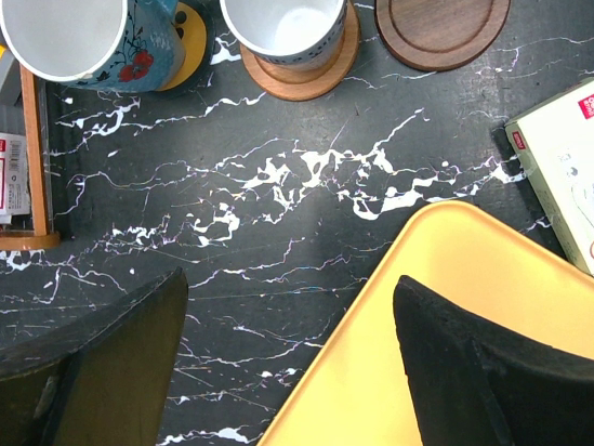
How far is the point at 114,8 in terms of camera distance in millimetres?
279

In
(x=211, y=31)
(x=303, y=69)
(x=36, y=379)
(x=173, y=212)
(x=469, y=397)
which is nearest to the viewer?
(x=36, y=379)

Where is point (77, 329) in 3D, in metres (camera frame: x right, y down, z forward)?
(-0.048, 0.024, 0.092)

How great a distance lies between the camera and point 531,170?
283mm

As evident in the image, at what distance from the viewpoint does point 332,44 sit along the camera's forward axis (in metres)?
0.257

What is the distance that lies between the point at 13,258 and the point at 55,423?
392 millimetres

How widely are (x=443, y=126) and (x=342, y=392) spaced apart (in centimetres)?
22.2

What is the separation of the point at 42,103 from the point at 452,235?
347mm

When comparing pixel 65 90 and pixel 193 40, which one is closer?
pixel 193 40

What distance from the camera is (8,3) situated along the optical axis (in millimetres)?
245

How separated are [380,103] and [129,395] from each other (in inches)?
10.67

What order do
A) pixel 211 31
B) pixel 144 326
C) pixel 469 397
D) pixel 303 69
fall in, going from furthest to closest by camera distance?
pixel 211 31
pixel 303 69
pixel 144 326
pixel 469 397

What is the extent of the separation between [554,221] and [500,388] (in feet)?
0.854

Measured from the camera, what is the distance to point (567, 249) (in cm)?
29.0

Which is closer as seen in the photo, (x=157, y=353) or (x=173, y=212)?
(x=157, y=353)

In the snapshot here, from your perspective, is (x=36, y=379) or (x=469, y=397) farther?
(x=469, y=397)

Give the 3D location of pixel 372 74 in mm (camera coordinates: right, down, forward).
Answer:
(55, -109, 313)

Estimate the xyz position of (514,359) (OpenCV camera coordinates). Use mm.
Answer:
(38, 24, 74)

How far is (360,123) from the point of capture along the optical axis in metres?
0.319

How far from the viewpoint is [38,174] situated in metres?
0.341

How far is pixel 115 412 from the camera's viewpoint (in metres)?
0.091

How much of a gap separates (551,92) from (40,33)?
1.106 feet

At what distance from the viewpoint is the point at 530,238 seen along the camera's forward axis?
1.007 ft
